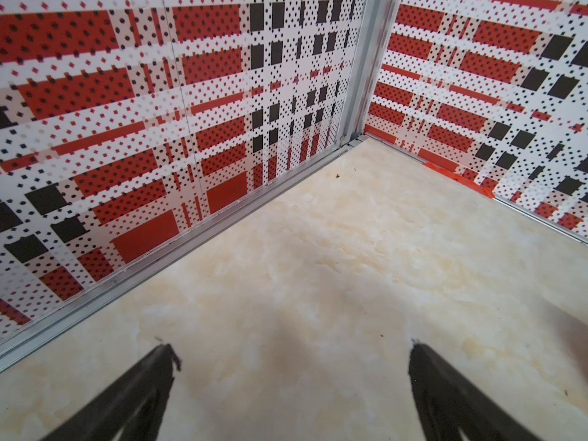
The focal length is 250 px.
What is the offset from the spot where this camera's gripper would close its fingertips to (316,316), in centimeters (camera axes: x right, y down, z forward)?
(2.2, 3.1, 13.1)

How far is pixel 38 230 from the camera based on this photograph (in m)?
0.21

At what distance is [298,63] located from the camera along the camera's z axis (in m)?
0.33

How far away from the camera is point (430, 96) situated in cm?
40.6

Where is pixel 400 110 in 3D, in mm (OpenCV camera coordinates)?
(190, -184, 447)

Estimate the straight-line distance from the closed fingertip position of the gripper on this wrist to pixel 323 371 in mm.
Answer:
121

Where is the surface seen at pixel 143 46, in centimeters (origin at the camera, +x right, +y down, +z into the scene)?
(-12.0, -13.0, 19.6)

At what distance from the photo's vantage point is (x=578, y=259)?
30.4cm

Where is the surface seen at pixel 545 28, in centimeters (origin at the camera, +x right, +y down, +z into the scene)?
(29.8, -21.4, 29.7)

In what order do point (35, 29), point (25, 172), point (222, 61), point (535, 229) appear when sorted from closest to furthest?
1. point (35, 29)
2. point (25, 172)
3. point (222, 61)
4. point (535, 229)

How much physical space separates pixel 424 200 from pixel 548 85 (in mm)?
198

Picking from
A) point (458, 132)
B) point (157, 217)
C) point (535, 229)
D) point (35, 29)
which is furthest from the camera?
point (458, 132)

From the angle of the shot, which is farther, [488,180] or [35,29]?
[488,180]

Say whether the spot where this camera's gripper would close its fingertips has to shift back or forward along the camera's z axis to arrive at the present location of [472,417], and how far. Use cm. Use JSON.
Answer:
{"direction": "back", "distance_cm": 3.2}

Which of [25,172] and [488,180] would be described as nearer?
[25,172]

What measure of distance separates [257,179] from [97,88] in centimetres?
22.7

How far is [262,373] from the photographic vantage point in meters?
0.19

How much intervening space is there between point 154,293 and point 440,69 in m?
0.47

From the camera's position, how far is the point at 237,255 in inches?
10.22

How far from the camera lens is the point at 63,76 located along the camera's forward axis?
0.560ft

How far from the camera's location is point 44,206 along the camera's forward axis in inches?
7.96

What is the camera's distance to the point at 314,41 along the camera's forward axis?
0.33 metres

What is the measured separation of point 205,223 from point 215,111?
0.474 feet

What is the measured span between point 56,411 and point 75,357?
3.1cm

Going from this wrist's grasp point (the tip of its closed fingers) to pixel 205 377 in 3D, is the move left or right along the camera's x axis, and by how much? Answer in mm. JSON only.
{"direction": "left", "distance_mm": 64}

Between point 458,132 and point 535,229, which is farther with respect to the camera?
point 458,132

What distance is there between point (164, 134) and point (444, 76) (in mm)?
405
